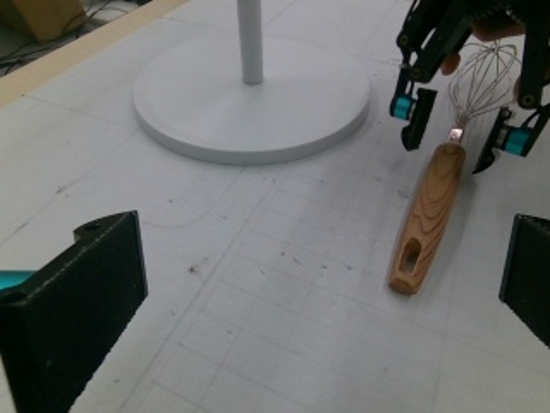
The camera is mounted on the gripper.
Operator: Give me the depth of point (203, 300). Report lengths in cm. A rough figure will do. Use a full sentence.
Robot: In this image, the depth of point (203, 300) is roughly 20 centimetres.
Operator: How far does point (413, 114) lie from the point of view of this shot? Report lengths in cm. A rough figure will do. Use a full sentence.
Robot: Point (413, 114) is at a depth of 24 centimetres.
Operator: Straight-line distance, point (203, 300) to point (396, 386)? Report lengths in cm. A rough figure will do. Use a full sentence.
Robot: A straight line from point (203, 300) to point (396, 386) would be 10 centimetres long.
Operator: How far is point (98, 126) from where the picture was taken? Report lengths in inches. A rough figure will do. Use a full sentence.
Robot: Point (98, 126) appears at a camera distance of 12 inches.
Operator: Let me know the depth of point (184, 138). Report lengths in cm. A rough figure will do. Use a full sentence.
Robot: The estimated depth of point (184, 138) from the camera is 28 centimetres.
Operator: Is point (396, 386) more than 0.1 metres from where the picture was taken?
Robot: Yes.
